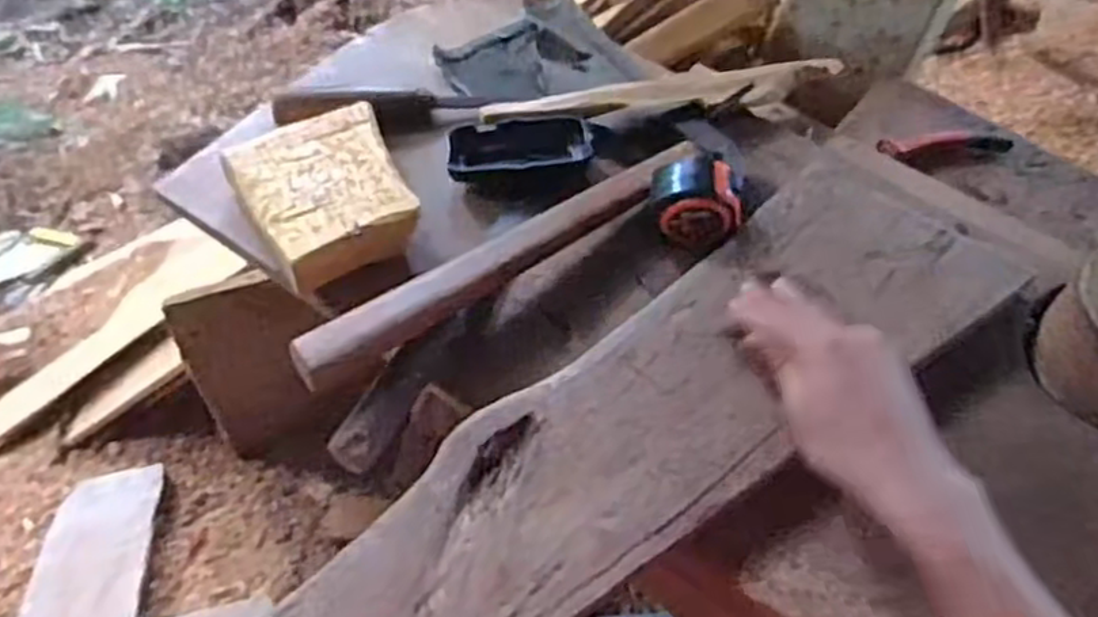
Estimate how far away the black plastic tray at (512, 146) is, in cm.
71.3
